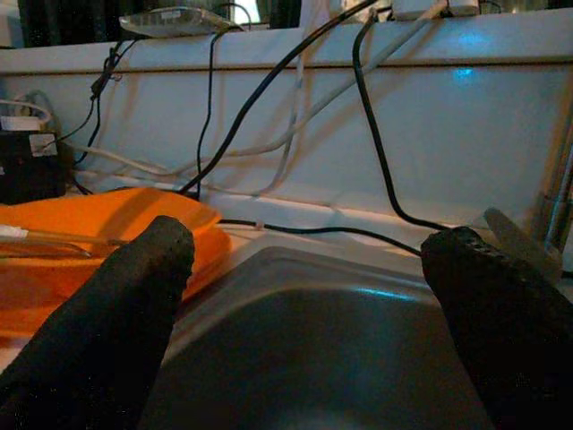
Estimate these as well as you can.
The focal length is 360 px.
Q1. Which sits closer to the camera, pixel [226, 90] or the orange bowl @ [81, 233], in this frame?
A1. The orange bowl @ [81, 233] is closer to the camera.

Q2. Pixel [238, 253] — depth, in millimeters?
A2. About 386 millimeters.

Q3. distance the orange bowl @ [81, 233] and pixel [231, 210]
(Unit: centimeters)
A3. It's about 18.2 centimeters.

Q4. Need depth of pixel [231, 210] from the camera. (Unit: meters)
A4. It's roughly 0.478 meters from the lens.

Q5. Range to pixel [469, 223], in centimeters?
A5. I'd say 36.2 centimeters.

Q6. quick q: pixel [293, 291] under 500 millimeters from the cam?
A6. yes

